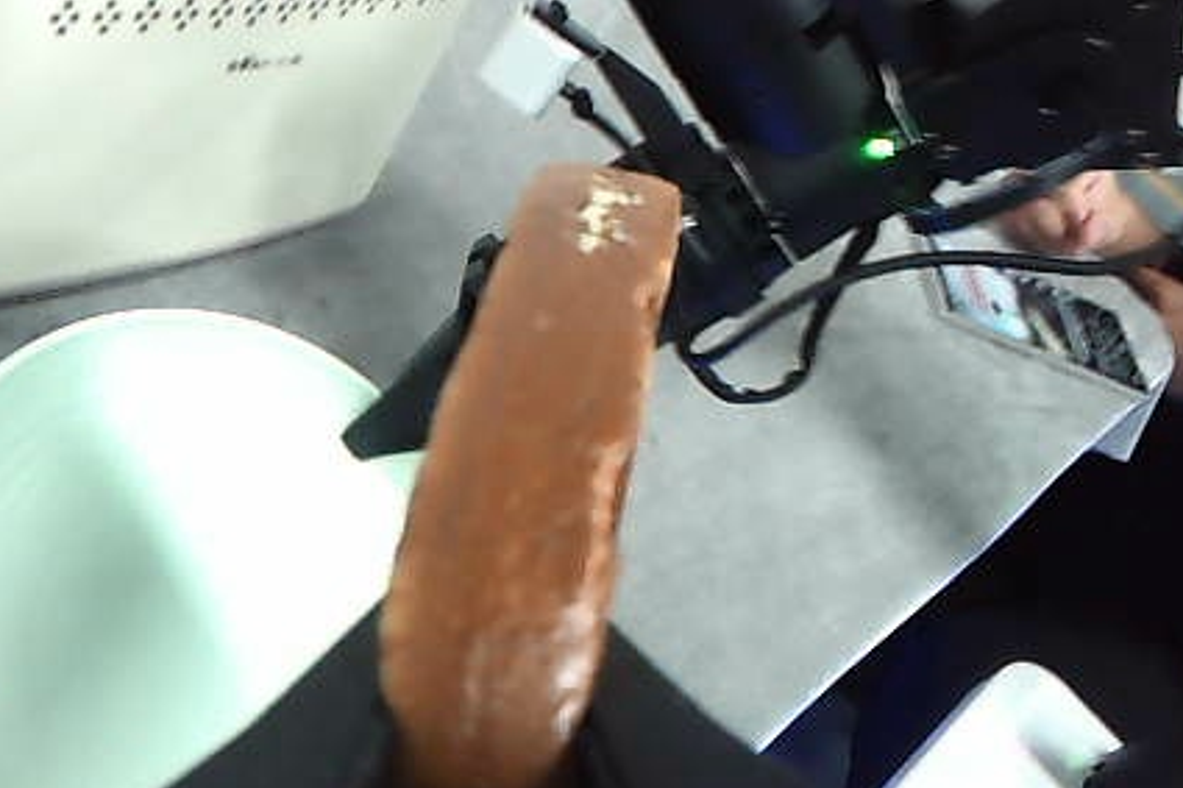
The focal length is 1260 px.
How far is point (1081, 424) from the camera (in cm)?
76.1
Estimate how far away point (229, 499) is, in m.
0.43
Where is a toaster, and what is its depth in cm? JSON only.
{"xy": [65, 26], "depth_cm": 36.8}
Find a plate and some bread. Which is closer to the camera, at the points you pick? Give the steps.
Plate: pixel (135, 536), depth ≈ 40.6 cm
Bread: pixel (494, 633), depth ≈ 9.0 cm
Compare the depths: 9.0 < 40.6
Closer to the camera: bread
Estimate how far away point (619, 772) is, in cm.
8.9
